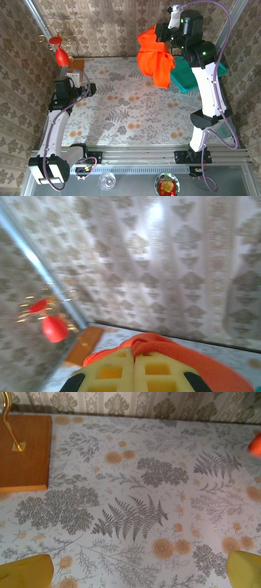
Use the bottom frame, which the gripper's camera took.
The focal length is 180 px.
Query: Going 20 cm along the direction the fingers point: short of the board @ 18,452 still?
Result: yes
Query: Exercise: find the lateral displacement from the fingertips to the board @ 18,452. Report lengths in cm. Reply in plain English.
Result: Lining my fingers up with the board @ 18,452 takes a sideways move of 25.6 cm to the left.
